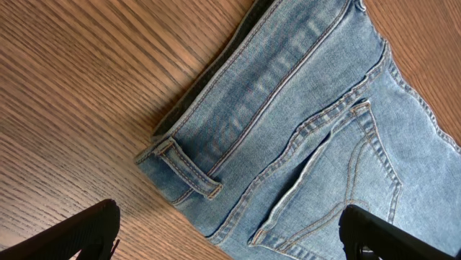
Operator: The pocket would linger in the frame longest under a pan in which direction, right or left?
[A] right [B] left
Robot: [A] right
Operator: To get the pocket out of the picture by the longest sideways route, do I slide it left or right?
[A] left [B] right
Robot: [A] left
